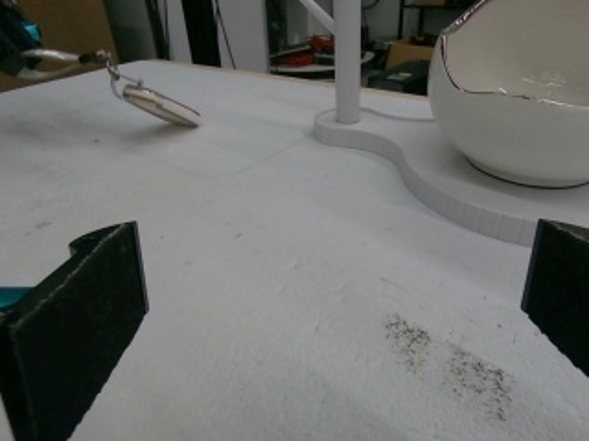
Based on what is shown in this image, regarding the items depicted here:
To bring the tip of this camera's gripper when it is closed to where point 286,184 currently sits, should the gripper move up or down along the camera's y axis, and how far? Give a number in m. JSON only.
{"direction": "up", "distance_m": 0.031}

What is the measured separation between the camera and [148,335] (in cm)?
16.9

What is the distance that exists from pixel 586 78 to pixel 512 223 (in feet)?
0.397

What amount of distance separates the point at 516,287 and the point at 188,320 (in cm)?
14.7

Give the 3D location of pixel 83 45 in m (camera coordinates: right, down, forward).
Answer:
(-0.971, -0.810, 1.819)

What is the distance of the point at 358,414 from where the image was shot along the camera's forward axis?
0.135 m

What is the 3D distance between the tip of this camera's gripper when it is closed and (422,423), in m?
0.072

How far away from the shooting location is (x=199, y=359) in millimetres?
158

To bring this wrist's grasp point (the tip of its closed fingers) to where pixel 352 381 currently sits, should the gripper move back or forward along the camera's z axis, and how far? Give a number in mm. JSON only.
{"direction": "forward", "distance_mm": 33}

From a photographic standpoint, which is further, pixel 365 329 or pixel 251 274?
pixel 251 274

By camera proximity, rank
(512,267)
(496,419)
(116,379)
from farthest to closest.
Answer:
(512,267) → (116,379) → (496,419)

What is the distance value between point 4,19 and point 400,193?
35.1cm

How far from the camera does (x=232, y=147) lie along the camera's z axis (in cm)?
33.6

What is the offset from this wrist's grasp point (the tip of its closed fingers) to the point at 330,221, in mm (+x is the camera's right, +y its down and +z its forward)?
(13, -6, 121)

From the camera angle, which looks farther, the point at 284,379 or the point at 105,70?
the point at 105,70

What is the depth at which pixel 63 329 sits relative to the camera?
6.1 centimetres

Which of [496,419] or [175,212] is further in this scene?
[175,212]

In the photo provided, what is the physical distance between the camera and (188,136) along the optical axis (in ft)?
1.193

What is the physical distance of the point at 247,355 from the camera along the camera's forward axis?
15.8 cm

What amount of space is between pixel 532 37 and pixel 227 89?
1.109ft

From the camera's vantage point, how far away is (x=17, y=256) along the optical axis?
0.728 feet

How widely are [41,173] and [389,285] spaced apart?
0.937ft

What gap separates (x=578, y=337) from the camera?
0.266ft

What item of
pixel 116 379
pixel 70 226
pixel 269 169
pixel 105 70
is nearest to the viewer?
pixel 116 379

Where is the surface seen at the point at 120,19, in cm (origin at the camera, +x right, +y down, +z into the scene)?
(-94.6, -109.6, 214.9)

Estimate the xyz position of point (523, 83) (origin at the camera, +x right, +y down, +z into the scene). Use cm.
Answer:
(15.4, -9.2, 26.9)
